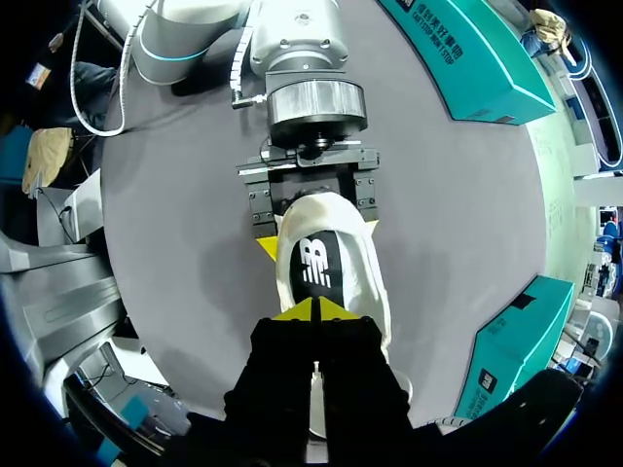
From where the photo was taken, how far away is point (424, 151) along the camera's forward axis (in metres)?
0.252

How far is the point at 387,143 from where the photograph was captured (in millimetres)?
248

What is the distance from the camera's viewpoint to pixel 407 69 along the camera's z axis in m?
0.248

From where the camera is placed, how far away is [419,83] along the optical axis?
250mm

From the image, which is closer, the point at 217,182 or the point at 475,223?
the point at 217,182

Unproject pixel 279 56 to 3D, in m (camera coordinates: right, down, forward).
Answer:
(-0.032, -0.147, 0.136)

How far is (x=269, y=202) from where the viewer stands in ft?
0.598

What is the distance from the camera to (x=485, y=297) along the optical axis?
0.887ft

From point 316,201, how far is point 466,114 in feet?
0.959

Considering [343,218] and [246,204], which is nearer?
[343,218]

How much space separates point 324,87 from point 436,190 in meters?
0.229

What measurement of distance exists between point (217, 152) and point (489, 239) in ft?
1.464

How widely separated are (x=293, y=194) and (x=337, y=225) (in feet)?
0.386

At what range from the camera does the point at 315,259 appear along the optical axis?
0.662ft

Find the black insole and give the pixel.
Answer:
(315, 262)

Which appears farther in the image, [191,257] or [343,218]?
[191,257]

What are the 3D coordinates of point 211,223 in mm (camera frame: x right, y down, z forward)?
(-129, -1, 233)

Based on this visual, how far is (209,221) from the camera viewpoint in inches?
9.15
